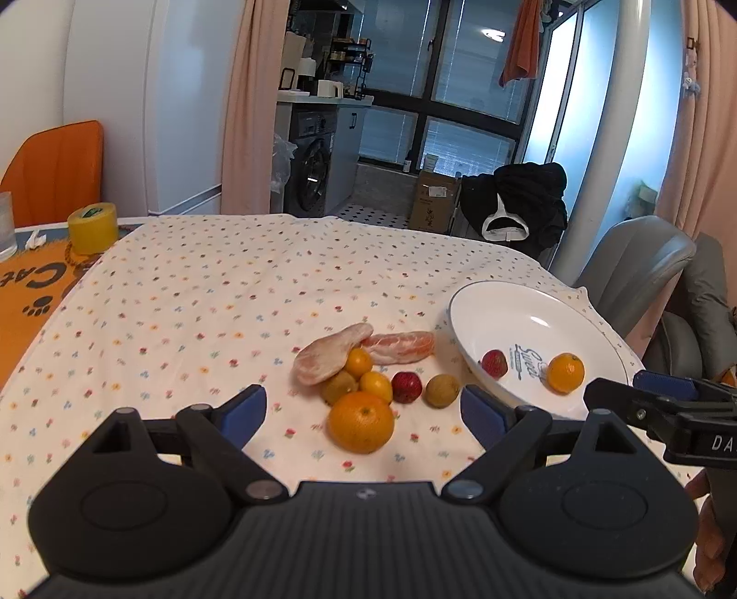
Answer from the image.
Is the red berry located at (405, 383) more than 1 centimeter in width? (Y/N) Y
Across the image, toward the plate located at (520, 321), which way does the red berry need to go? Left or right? right
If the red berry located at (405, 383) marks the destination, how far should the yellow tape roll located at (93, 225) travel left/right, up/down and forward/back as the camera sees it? right by 39.8 centimeters, down by 16.9 centimeters, back by 8.9 centimeters
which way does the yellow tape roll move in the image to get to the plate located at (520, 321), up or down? down
